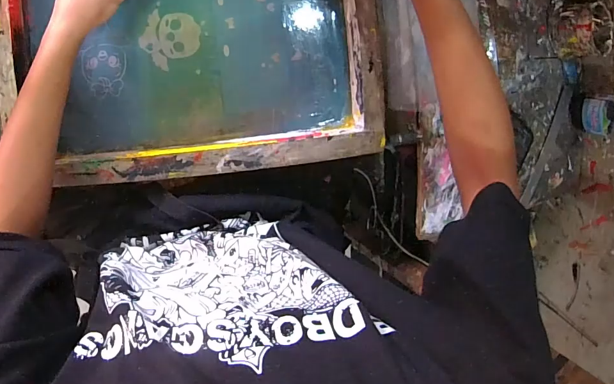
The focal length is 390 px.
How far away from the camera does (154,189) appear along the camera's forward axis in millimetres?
439

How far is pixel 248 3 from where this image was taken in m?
0.41

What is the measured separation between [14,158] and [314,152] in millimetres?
324

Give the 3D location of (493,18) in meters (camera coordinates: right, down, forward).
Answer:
(0.296, -0.232, 0.499)

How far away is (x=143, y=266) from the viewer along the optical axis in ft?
1.17

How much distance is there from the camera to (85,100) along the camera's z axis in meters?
0.40

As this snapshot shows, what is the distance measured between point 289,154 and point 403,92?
17.3cm

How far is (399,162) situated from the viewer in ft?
2.48

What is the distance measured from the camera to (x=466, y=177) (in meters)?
0.38

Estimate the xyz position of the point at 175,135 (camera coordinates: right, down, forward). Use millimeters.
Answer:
(-154, -66, 442)

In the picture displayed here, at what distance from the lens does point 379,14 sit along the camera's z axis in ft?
1.41

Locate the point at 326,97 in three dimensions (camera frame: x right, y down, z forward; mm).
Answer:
(26, -114, 474)

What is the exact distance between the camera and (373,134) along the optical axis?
0.47m

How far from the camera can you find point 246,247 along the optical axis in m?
0.36
